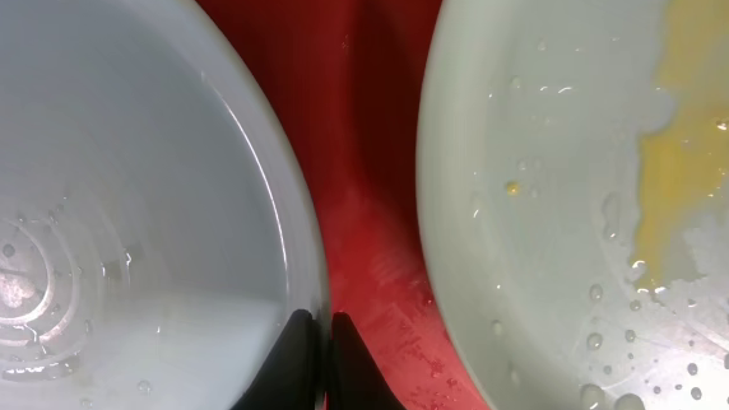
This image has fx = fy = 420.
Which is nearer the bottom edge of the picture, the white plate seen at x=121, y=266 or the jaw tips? the jaw tips
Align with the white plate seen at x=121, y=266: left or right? left
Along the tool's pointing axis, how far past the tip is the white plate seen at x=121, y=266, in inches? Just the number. 0.7
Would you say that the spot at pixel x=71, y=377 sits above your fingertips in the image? no
